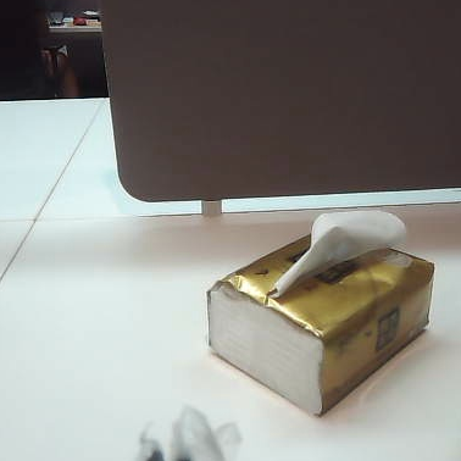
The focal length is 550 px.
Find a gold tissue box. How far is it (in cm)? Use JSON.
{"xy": [312, 343], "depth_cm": 32.2}
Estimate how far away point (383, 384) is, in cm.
36.6
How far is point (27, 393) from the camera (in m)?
0.366
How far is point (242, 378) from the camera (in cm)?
37.4
